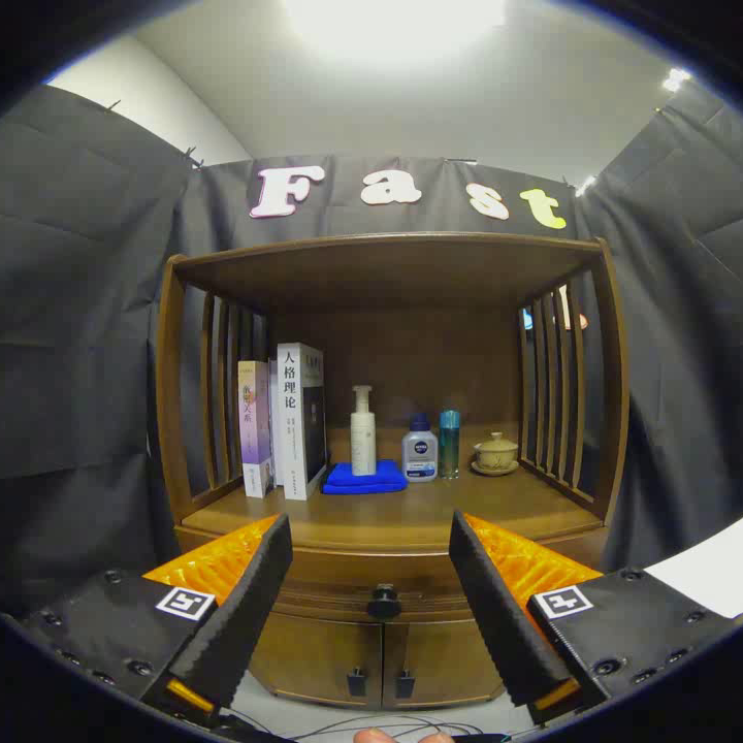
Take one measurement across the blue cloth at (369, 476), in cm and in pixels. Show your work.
True size ≈ 12.5 cm
Edge pixels: (325, 480), (401, 474)
Apparent size = √((401 - 325)² + (480 - 474)²) = 76 px
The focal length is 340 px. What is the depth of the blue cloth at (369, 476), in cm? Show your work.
Distance from the camera = focal length × true size / apparent size = 340 × 12.5 / 76 = 55.9 cm
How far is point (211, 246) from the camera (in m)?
0.947
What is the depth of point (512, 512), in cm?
40.6
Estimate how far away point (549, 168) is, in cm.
133.4
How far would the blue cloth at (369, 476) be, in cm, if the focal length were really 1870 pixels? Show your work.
Distance from the camera = focal length × true size / apparent size = 1870 × 12.5 / 76 = 307.6 cm
